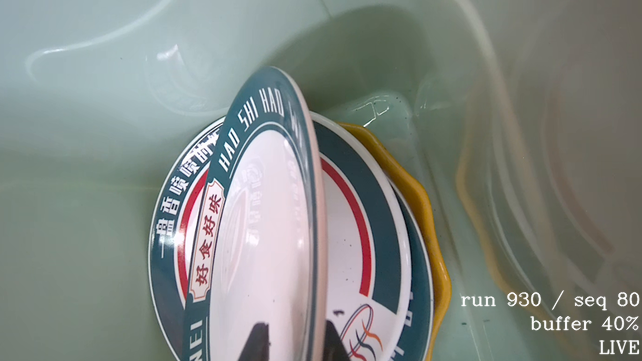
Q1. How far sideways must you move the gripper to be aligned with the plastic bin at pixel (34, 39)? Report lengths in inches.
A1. Just about 4.0 inches left.

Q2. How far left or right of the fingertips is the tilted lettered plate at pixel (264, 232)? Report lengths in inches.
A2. 0.4 inches left, roughly.

